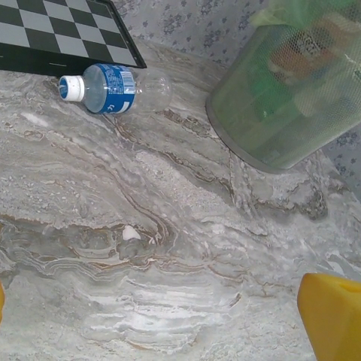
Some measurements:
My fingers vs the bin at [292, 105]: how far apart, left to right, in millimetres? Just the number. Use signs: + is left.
-206
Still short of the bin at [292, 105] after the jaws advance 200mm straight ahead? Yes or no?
Yes.
